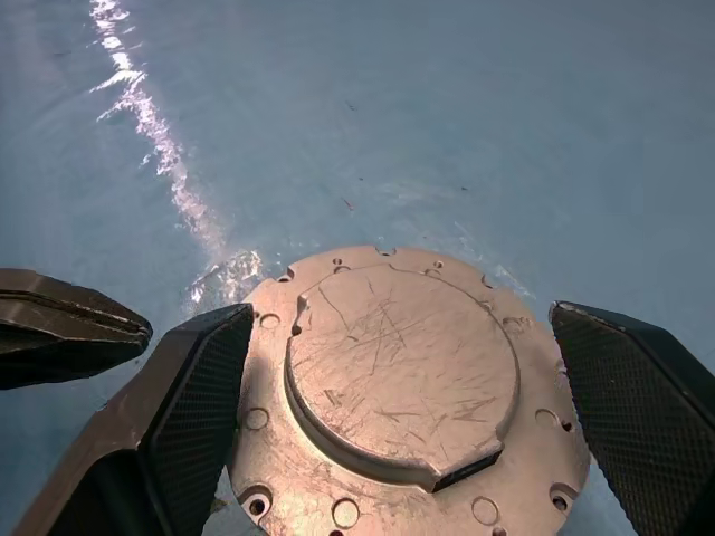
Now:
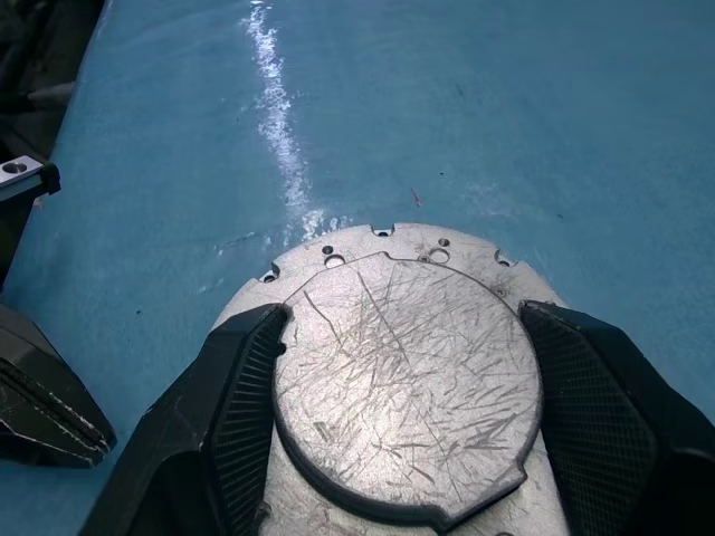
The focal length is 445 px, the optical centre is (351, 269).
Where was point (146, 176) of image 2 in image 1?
[96, 246]
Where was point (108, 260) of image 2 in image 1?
hidden
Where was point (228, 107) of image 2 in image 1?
[153, 166]
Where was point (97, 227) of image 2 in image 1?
hidden
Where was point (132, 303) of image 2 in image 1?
hidden
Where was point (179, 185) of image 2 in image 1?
[131, 246]
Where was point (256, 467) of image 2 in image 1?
on the gripper
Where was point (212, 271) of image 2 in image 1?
[190, 310]
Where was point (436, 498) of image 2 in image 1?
moved
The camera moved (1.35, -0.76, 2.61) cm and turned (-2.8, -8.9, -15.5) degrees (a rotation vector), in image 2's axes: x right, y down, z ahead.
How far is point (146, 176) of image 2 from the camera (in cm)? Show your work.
Same point in image 1: (96, 246)
Lens distortion: small
Corrected for the turn = (96, 246) rotated by (2.8, 8.9, 15.5) degrees = (196, 172)
Shift in x = 196 − 146 = 50 px
Pixels from centre = 196 − 351 = -155 px
Depth = (focal length × move right − pixels from centre × move ahead) ÷ shift = (445 × 1.35 − (-155) × 2.61) ÷ 50 = (600.75 − (-404.55)) ÷ 50 = 1005.3 ÷ 50 = 20.1 cm
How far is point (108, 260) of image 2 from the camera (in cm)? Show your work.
Same point in image 1: hidden, so can't triangulate
Depth by eye ≈ 17.6 cm
